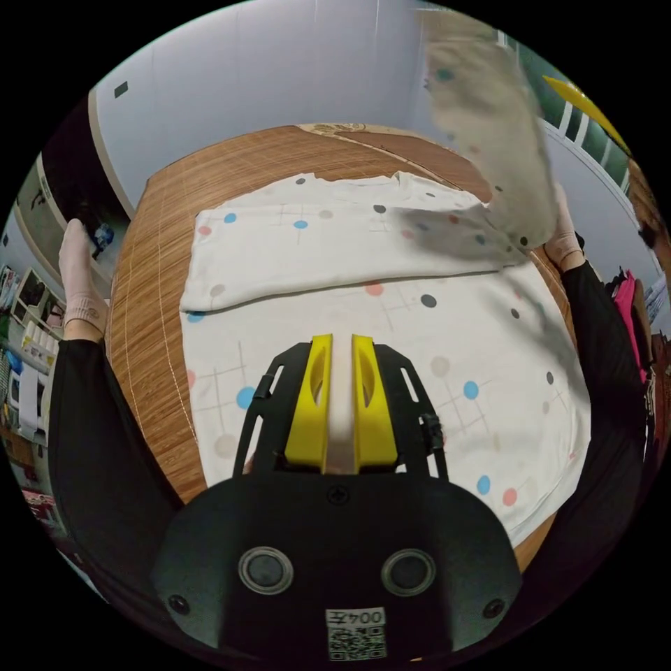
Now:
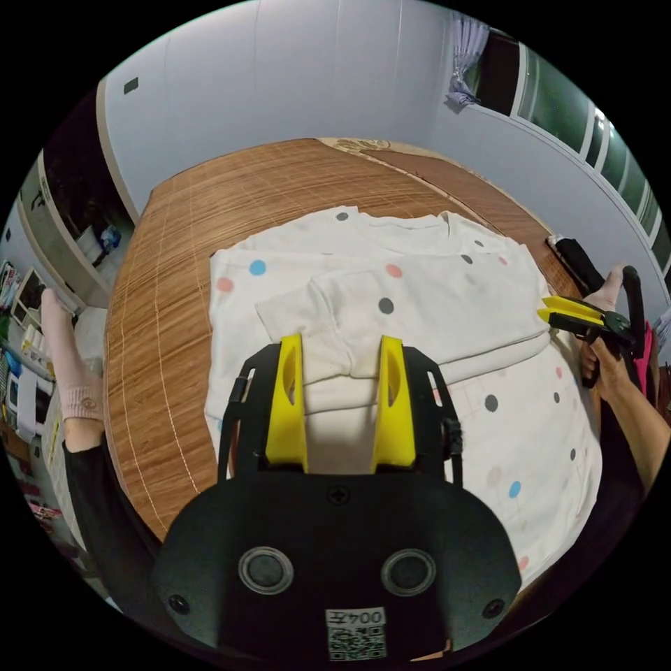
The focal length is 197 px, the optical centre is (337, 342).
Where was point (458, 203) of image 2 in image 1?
[417, 166]
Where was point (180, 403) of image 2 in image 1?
[170, 294]
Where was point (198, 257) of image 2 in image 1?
[192, 213]
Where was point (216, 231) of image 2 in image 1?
[206, 196]
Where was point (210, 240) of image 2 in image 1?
[201, 203]
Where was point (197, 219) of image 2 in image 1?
[191, 192]
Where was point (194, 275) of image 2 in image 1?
[189, 223]
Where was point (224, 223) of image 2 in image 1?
[213, 191]
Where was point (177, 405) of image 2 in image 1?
[167, 296]
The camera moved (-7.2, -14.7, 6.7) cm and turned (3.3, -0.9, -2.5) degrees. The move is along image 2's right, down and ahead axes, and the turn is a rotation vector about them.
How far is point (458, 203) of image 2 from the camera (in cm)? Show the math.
Same point in image 1: (417, 166)
Lens distortion: too large to triangulate
Estimated depth ~ 48.2 cm
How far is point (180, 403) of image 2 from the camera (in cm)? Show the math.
Same point in image 1: (170, 294)
Lens distortion: too large to triangulate
Estimated depth ~ 18.4 cm
